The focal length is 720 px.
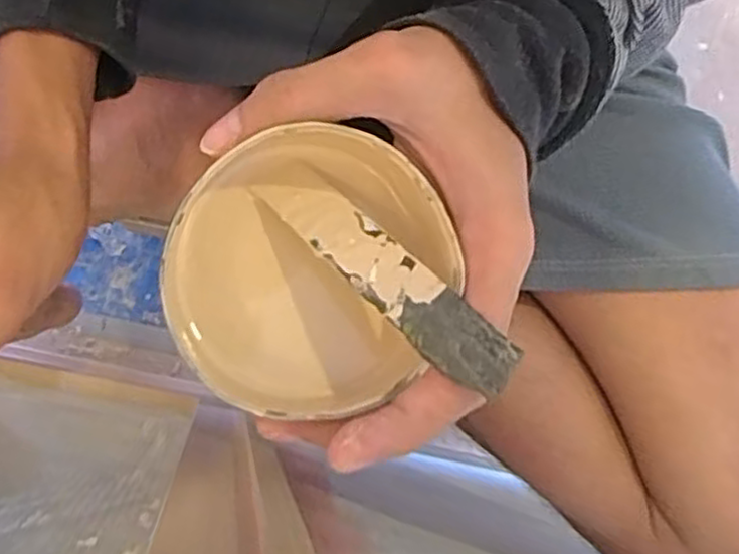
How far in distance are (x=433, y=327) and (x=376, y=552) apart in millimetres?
279

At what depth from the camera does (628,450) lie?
422 mm

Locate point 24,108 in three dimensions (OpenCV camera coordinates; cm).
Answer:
(-12.2, -5.9, 23.4)

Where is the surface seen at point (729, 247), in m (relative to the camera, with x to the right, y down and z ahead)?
(0.182, -0.020, 0.409)

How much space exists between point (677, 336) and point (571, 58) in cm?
20.6

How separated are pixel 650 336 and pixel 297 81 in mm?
276

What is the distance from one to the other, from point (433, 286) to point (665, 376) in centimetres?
23.4

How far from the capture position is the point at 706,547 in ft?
1.371

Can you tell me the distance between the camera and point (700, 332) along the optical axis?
0.408 metres

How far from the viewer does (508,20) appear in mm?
238

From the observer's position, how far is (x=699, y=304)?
0.409 m

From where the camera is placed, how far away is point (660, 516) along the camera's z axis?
420 millimetres

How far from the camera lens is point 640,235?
406 mm

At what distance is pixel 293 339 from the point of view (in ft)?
0.776

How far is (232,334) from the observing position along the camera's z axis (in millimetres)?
233

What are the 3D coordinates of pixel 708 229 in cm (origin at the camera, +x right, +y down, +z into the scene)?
(17.2, -2.9, 40.6)
